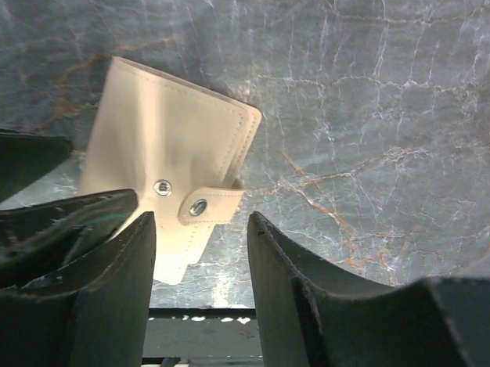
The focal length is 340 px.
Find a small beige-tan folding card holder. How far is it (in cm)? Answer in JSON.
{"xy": [173, 132], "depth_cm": 16.2}
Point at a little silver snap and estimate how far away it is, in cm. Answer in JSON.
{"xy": [198, 206], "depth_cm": 17.0}
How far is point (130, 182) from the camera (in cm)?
17.3
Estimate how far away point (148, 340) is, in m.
0.24
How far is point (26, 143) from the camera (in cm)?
15.6
